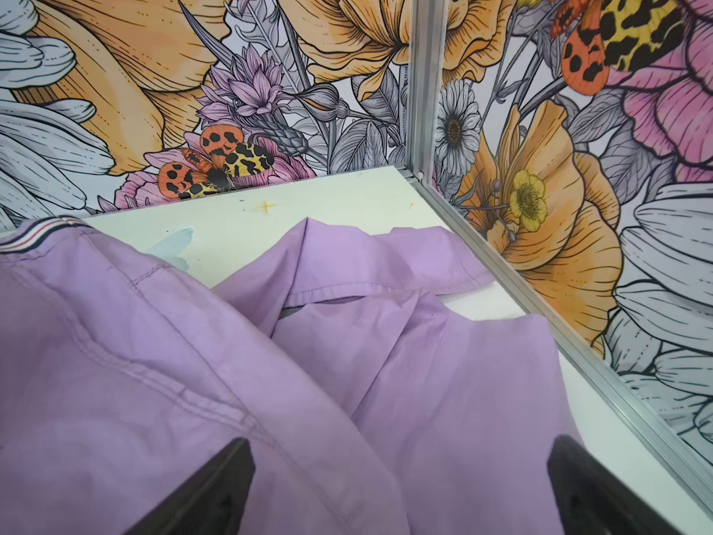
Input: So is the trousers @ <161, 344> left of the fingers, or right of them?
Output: Left, judging by the image.
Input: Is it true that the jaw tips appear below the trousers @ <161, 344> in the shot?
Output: Yes.
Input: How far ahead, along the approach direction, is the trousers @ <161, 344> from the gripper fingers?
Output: I'd say 2.1in.
